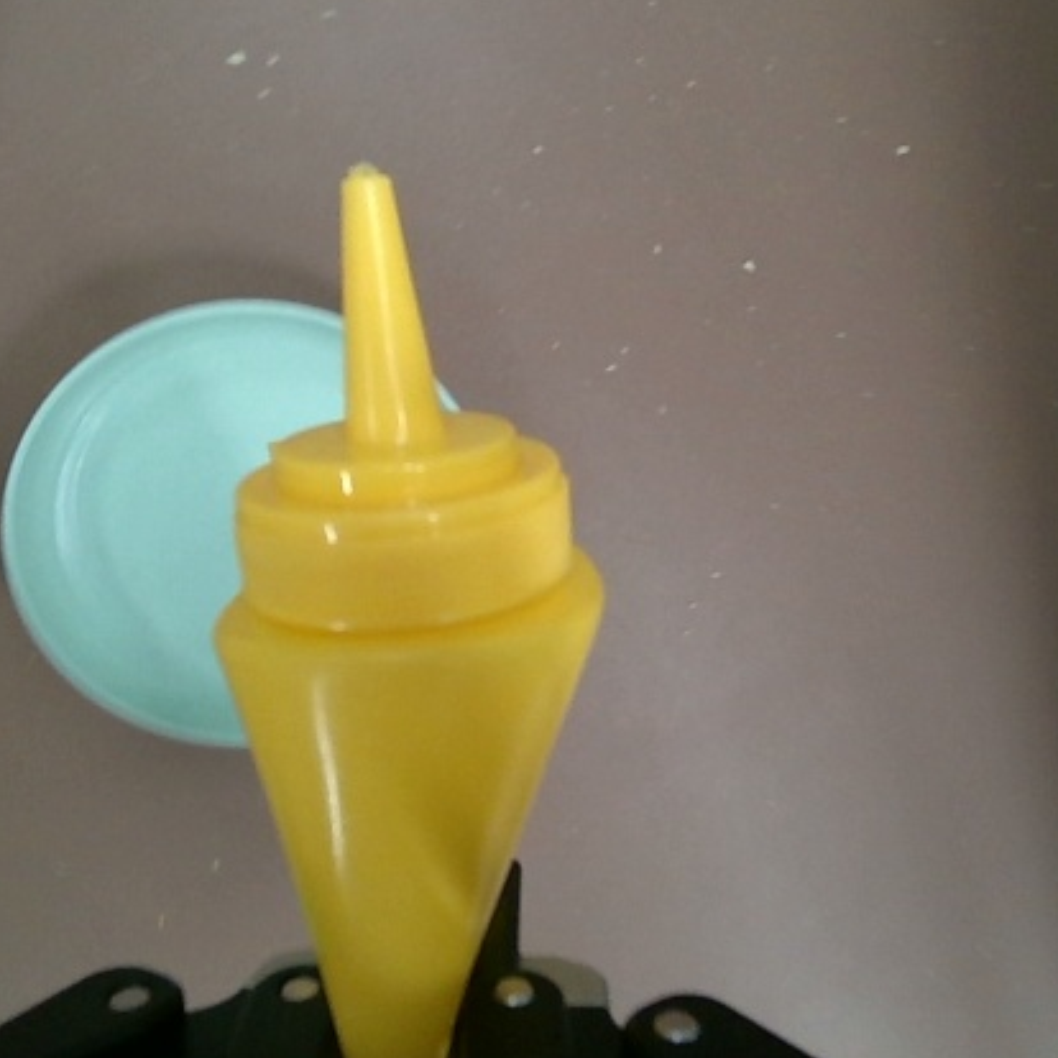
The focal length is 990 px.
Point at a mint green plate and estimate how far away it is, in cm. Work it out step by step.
Pixel: (126, 553)
Endpoints: (99, 703), (215, 303)
Span in pixels = sqrt((215 - 99)^2 + (703 - 303)^2) = 416 px
Actual span: about 17.9 cm
Distance = focal length * actual span / span in pixels = 990 * 17.9 / 416 = 42.6 cm
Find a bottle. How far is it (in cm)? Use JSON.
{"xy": [407, 683], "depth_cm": 10.9}
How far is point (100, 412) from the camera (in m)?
0.40
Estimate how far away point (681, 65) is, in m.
0.41
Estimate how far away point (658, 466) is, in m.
0.48
